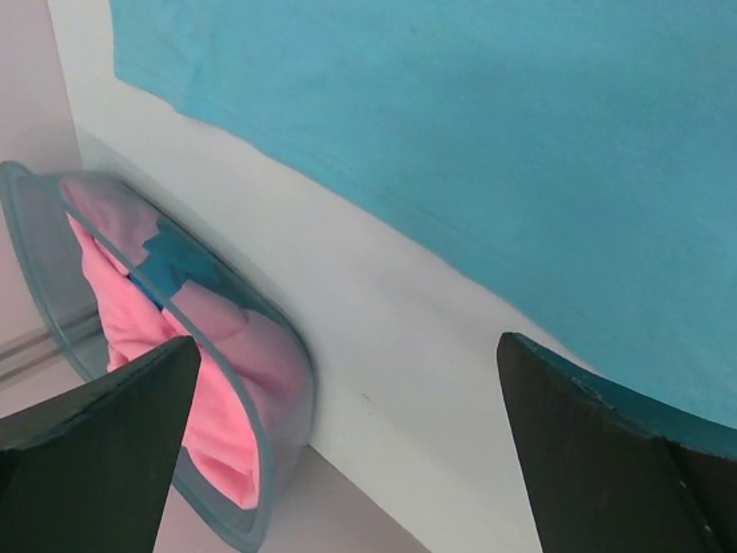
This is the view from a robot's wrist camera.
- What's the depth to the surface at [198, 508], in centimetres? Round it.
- 45 cm
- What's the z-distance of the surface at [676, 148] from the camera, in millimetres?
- 174 mm
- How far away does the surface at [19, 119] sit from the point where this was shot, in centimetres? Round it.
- 44 cm
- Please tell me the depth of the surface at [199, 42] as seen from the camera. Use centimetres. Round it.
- 31 cm
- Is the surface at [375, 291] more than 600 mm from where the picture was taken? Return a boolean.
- False
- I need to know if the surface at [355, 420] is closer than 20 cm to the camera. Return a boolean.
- False
